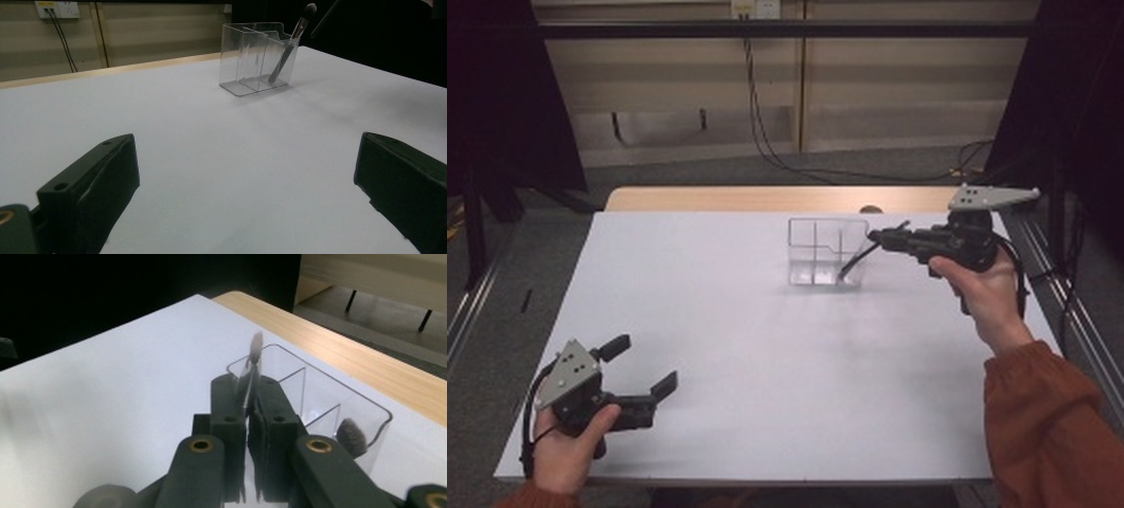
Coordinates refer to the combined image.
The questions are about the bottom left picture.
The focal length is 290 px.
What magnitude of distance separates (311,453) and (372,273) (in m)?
1.570

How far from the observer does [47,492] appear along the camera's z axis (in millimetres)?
304

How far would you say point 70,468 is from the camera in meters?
0.325

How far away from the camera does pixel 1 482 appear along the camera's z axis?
1.049ft

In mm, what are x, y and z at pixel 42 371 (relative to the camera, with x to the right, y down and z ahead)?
(-306, -15, 483)

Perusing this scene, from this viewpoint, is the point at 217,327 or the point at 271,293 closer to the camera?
the point at 217,327

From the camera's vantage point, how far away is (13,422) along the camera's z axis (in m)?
0.395

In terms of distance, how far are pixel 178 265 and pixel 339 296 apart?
4.603ft

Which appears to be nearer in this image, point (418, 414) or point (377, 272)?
point (418, 414)

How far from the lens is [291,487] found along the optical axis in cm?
7.9

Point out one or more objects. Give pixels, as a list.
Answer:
- thin brush (255, 354)

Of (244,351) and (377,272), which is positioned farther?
(377,272)

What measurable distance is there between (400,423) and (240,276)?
0.954 meters

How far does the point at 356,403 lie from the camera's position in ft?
0.756

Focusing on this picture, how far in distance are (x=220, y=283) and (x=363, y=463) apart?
992mm

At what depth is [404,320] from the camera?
5.541 ft

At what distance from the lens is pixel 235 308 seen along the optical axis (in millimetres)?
624

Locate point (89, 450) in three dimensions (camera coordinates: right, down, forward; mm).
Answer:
(-159, 82, 343)
